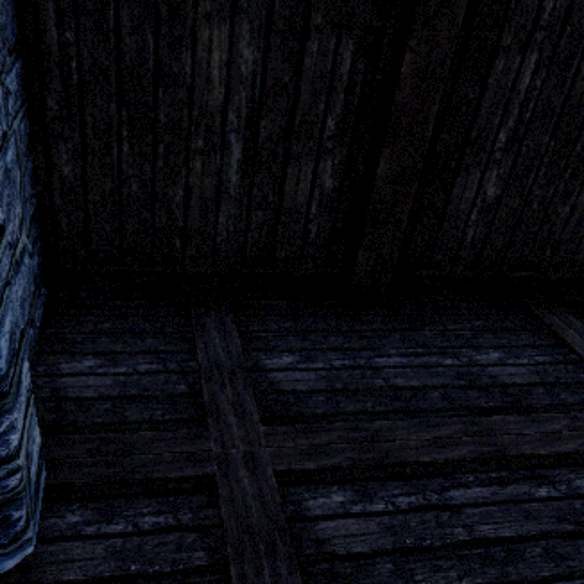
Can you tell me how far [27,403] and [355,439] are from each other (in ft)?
6.27

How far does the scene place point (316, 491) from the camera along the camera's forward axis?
3.02 metres

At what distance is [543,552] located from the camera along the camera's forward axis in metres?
2.91

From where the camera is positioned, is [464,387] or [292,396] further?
[464,387]

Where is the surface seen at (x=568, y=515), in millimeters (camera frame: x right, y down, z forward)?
(1505, 1235, 3157)

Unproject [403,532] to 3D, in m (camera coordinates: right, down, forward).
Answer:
(0.56, 1.23, 2.88)

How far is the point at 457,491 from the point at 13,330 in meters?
2.47

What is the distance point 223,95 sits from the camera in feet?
12.4

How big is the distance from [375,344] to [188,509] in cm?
203

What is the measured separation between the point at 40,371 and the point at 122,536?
1361 millimetres

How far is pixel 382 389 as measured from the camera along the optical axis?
3.87 m

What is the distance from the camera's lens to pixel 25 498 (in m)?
2.06

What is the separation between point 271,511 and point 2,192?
210 cm

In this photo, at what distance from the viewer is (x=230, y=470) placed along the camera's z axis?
3.01 meters

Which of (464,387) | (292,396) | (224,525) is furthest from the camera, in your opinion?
(464,387)

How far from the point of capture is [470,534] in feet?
9.63

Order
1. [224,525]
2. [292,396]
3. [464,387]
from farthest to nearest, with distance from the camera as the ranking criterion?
1. [464,387]
2. [292,396]
3. [224,525]

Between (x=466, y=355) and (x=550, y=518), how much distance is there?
1469 millimetres

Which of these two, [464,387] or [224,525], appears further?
[464,387]

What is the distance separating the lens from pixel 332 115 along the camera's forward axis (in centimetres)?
401

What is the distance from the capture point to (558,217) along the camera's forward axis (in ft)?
16.1

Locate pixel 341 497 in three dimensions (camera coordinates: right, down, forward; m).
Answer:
(0.26, 1.11, 3.01)
